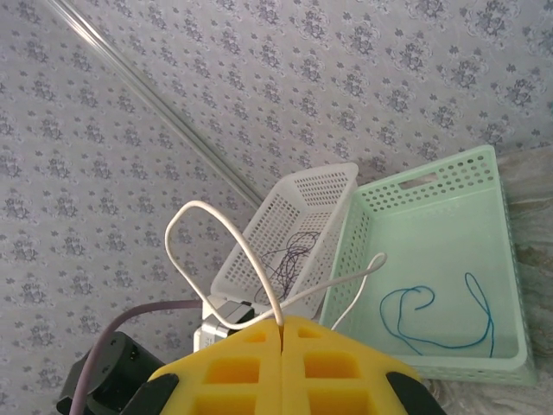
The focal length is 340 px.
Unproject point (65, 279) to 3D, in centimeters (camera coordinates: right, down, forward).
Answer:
(-45.1, 15.2, 71.0)

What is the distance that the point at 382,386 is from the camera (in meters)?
0.06

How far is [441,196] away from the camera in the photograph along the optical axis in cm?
59.8

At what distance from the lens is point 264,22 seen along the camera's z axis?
23.93 inches

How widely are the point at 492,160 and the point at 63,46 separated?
0.91 meters

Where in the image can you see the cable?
[238,234]

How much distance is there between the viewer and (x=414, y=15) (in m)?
0.50

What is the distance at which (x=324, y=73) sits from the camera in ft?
2.09

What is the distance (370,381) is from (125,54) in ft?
3.12

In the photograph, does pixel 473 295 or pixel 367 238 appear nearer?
pixel 473 295

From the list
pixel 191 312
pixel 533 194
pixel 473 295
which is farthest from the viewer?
pixel 191 312

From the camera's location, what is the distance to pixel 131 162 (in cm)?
83.9

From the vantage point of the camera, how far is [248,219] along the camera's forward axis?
3.468ft

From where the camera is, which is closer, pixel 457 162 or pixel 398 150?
pixel 457 162

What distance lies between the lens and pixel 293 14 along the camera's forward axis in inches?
22.58

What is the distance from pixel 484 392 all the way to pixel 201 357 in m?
0.44

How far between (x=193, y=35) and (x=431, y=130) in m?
0.52

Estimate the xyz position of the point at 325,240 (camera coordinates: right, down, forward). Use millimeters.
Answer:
(84, 58, 597)
